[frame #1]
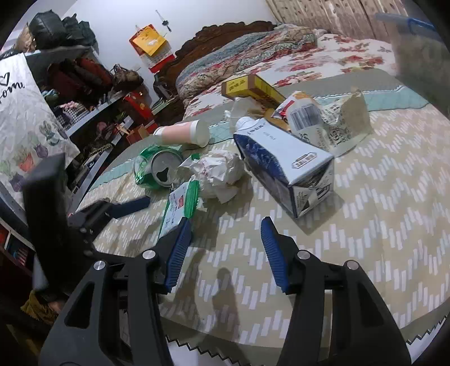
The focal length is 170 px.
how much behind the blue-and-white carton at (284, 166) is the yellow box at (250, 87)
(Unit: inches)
3.2 inches
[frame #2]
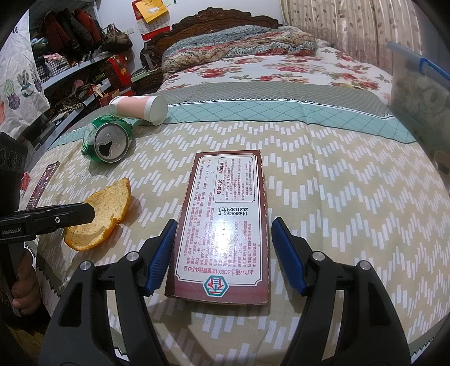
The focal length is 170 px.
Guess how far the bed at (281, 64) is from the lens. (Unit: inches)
31.0 inches
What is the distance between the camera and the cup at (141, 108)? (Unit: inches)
9.1 inches
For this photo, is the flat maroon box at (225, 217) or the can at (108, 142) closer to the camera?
The flat maroon box
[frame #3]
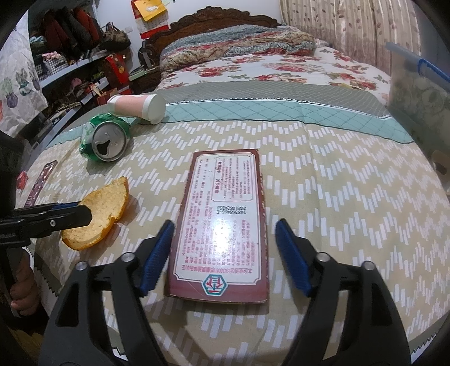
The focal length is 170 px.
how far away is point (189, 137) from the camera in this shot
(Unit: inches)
8.8 inches
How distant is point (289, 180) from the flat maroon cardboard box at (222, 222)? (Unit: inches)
3.2 inches
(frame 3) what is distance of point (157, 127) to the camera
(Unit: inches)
10.3 inches
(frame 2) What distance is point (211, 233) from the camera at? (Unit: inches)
4.1 inches
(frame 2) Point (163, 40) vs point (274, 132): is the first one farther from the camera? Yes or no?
Yes
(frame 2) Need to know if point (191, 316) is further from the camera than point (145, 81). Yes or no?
No
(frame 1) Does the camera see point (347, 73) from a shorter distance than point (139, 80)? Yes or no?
Yes
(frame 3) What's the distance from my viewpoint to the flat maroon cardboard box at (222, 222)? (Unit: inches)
4.2 inches
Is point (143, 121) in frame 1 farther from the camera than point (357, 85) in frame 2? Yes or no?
Yes
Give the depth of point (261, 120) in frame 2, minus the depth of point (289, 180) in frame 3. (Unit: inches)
3.3 inches
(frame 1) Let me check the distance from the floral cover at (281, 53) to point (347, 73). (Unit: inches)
41.5 inches
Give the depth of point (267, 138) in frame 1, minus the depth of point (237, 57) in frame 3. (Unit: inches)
-35.3 inches
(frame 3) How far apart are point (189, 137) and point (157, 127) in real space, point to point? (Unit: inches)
3.2 inches
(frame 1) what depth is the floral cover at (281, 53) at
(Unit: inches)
41.9 inches
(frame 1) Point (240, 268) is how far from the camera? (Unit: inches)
5.3 inches
